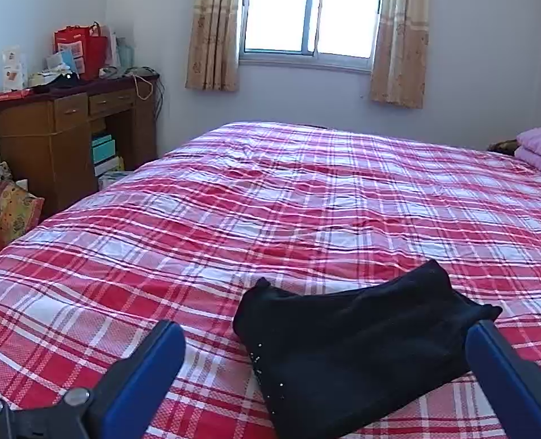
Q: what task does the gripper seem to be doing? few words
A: handling or folding a black garment
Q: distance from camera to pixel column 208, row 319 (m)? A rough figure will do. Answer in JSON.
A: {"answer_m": 0.38}
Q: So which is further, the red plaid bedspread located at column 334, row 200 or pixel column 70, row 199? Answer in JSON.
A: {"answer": "pixel column 70, row 199"}
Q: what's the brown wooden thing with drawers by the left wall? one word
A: desk
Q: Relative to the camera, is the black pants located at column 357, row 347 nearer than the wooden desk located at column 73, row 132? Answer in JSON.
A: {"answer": true}
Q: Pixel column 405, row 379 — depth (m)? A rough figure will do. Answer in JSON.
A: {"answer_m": 0.29}
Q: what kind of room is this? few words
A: a bedroom
